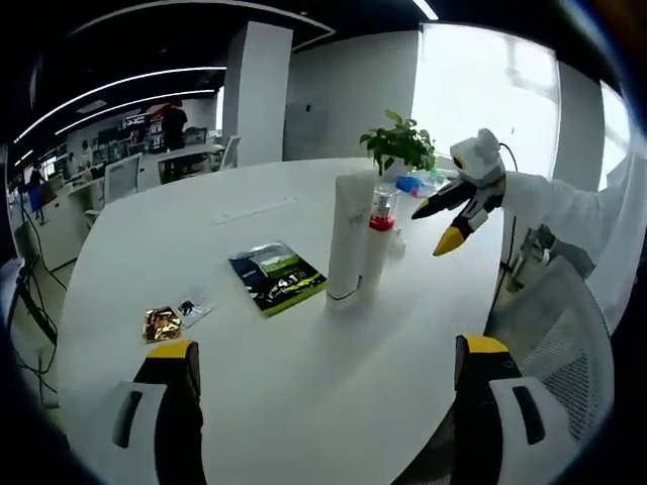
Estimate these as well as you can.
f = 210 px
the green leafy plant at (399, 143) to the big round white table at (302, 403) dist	40.4 inches
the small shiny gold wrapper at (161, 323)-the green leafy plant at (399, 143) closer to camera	The small shiny gold wrapper
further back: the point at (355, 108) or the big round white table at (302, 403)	The point at (355, 108)
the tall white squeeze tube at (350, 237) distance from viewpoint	8.9 inches
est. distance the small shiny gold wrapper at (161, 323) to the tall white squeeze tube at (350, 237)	11.3 inches
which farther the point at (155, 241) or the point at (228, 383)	The point at (155, 241)
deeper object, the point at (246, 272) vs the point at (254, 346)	The point at (246, 272)
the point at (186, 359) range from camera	2.9 inches
